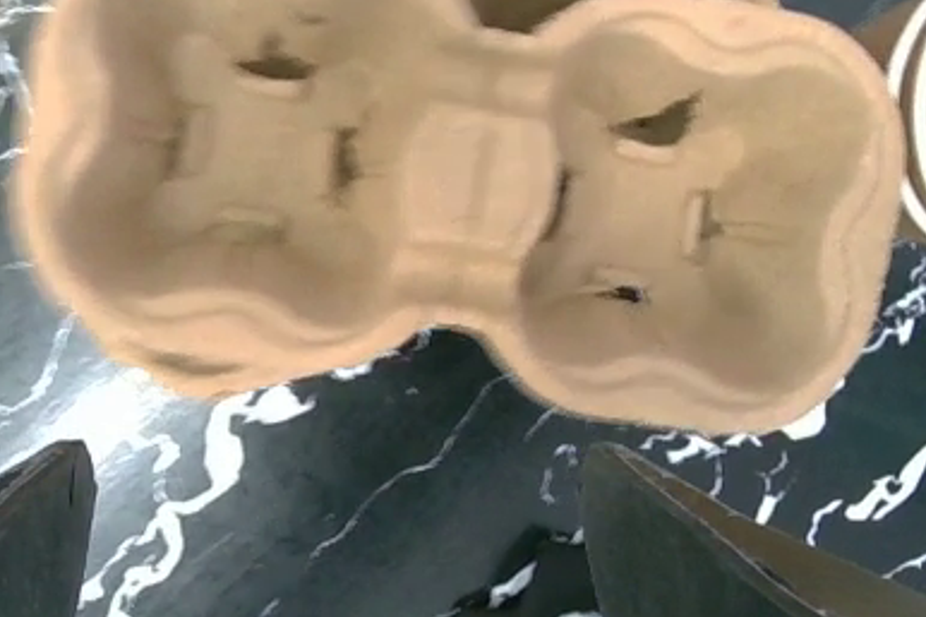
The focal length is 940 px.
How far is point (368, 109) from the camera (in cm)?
25.8
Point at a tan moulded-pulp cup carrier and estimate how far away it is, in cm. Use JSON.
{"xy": [291, 166], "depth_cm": 25.9}
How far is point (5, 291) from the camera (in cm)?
32.8
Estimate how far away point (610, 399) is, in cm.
23.2
